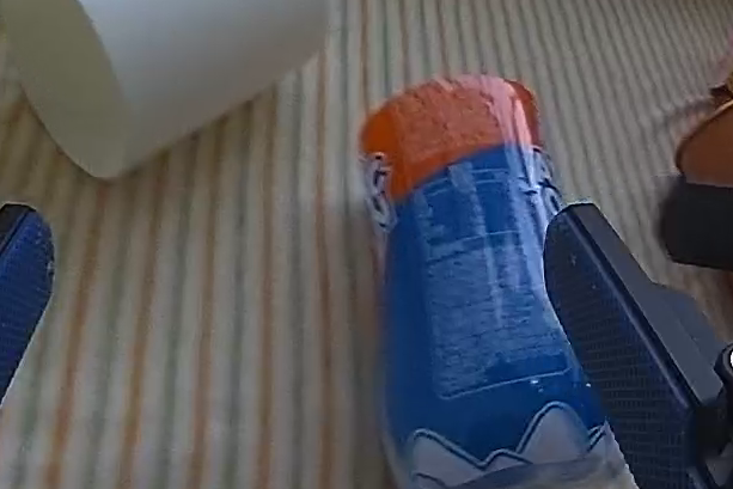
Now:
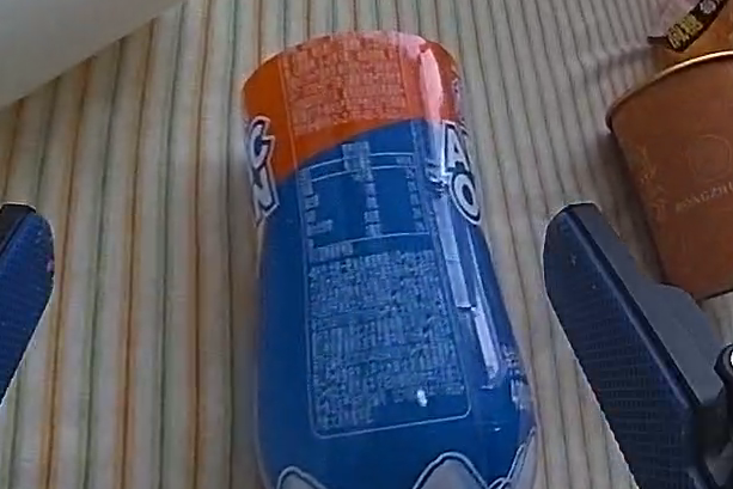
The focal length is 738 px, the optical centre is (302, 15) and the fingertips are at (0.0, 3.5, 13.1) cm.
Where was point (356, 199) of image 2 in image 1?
[463, 207]
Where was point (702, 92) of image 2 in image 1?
out of view
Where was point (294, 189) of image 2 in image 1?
[411, 205]
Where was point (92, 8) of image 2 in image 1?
[232, 69]
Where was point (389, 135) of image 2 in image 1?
[487, 156]
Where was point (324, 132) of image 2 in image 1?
[433, 157]
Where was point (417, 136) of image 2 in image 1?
[510, 157]
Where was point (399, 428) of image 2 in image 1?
[510, 384]
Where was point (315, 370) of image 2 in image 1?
[437, 344]
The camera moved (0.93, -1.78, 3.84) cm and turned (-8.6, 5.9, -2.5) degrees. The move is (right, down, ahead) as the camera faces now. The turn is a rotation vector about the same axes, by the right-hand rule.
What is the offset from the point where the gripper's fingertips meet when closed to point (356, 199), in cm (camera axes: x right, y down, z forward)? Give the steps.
Same point in image 1: (463, 207)
Lens distortion: small
Corrected for the turn = (463, 207) rotated by (8.6, -5.9, 2.5) degrees = (376, 95)
Disparity in y = 95 - 199 = -104 px
Pixels from centre = 95 - 15 = 80 px
Depth = (focal length * move down - pixels from centre * move ahead) / disparity = (738 * (-1.78) - 80 * 3.84) / (-104) = (-1313.64 - 307.2) / (-104) = -1620.84 / (-104) = 15.6 cm
Right of the camera = (x - centre x) * depth / focal length = (356 - 302) * 15.6 / 738 = 1.1 cm
Down from the camera = (y - centre y) * depth / focal length = (199 - 15) * 15.6 / 738 = 3.9 cm
Offset = (right, down, depth) - fingertips = (1.1, 3.9, 15.6) - (0.0, 3.5, 13.1) = (1.1, 0.4, 2.5) cm
Between the fingers? no
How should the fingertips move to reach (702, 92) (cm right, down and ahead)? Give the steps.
Same point in image 1: out of view, so can't triangulate
Estimated depth ~ 24.2 cm
Right of the camera ~ 14.8 cm
Down from the camera ~ 2.9 cm
Offset = (right, down, depth) - fingertips = (14.8, 2.9, 24.2) - (0.0, 3.5, 13.1) = (14.8, -0.6, 11.1) cm
Between the fingers? no
